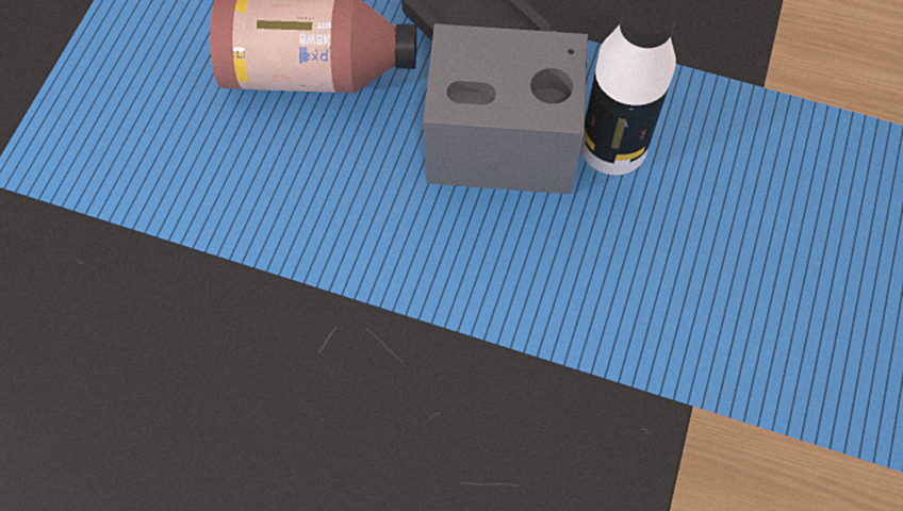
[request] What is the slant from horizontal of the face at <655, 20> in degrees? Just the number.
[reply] 0
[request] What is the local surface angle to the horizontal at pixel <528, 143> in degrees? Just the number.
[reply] 90
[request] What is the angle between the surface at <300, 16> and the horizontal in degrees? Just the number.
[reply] 4
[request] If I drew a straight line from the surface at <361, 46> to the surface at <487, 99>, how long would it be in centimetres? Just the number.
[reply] 10
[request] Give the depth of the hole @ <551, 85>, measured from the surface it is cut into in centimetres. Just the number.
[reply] 2
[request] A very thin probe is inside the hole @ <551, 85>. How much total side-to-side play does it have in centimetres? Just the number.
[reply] 3
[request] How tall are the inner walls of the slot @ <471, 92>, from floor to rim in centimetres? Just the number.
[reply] 1
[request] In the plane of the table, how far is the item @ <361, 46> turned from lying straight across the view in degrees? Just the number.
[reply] 2
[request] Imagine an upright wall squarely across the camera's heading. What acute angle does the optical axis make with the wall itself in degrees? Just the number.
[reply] 25
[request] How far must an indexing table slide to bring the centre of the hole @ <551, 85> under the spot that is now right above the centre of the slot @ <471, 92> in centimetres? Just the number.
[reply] 5
